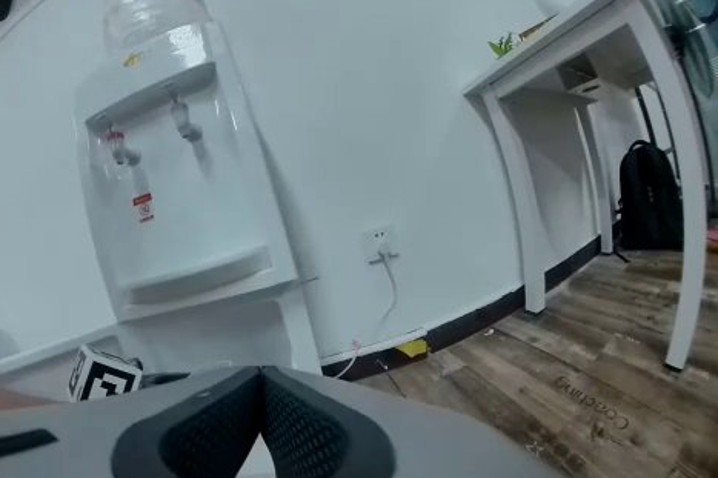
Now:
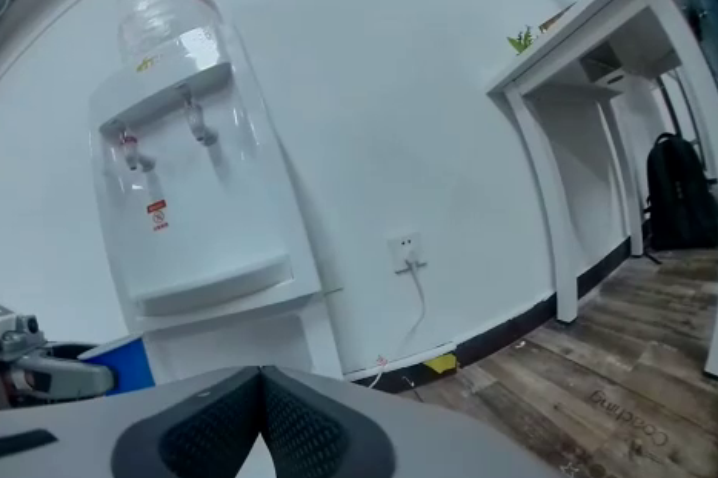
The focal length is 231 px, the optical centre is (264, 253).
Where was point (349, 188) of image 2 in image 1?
[327, 182]
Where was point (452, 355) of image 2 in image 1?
[423, 341]
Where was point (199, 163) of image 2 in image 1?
[183, 158]
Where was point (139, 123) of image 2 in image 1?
[125, 117]
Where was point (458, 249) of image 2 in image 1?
[429, 242]
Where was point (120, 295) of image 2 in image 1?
[108, 284]
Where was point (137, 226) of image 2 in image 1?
[123, 218]
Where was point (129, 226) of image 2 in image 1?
[116, 218]
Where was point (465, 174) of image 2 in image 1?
[438, 171]
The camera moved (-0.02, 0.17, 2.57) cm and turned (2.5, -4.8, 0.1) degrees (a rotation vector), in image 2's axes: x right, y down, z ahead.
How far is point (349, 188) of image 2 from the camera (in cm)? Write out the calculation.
Same point in image 1: (327, 182)
Lens distortion: small
Corrected for the turn = (327, 182) rotated by (-2.5, 4.8, -0.1) degrees = (347, 191)
Shift in y = 191 − 188 = 3 px, too small to triangulate
Estimated depth ≈ 53.4 cm
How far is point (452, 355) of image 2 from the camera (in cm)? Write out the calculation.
Same point in image 1: (423, 341)
Lens distortion: too large to triangulate
Estimated depth ≈ 48.8 cm
